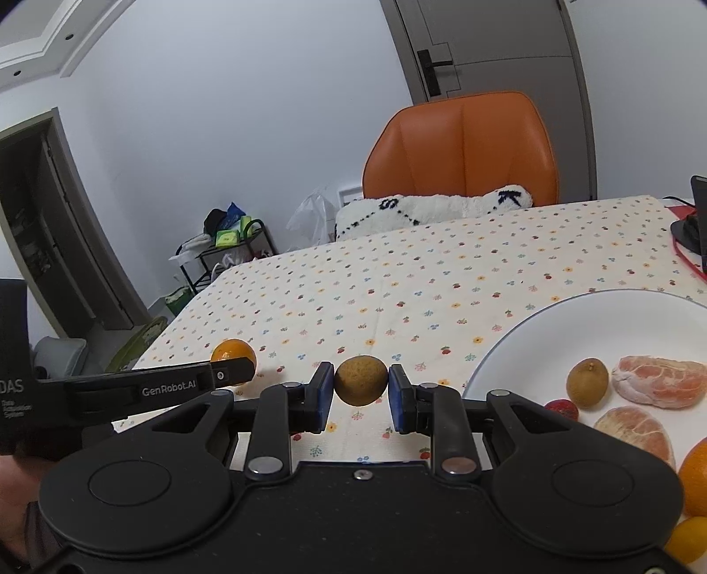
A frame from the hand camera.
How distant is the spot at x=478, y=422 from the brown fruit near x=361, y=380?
5.4 centimeters

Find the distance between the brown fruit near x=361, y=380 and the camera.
12.8 centimeters

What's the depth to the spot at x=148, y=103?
152.8 centimeters

